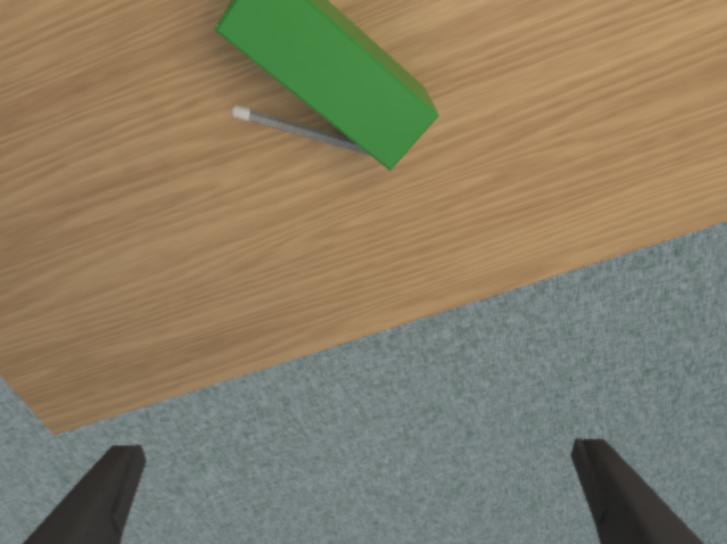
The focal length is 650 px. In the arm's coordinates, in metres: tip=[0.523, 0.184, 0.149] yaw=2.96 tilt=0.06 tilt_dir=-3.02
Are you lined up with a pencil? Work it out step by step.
Pencil: at (296, 128)
Spot straight below the gripper: (329, 120)
Error right in the image ≈ -0.019 m
Error up in the image ≈ -0.020 m
Image right, in the arm's axes = (cos(yaw), sin(yaw)) = (cos(2.96), sin(2.96)) = (-0.984, 0.181)
Image up, in the arm's axes = (-sin(yaw), cos(yaw)) = (-0.181, -0.984)
Move = error right * image right + error up * image up = -0.019 * (-0.984, 0.181) + (-0.020) * (-0.181, -0.984) = (0.022, 0.016) m
Target = tip + move = (0.523, 0.184) + (0.022, 0.016) = (0.545, 0.200) m
Distance to move = sqrt(0.022^2 + 0.016^2) = 0.027 m
Lined up (within 0.02 m)? 0.027 >= 0.02, so no
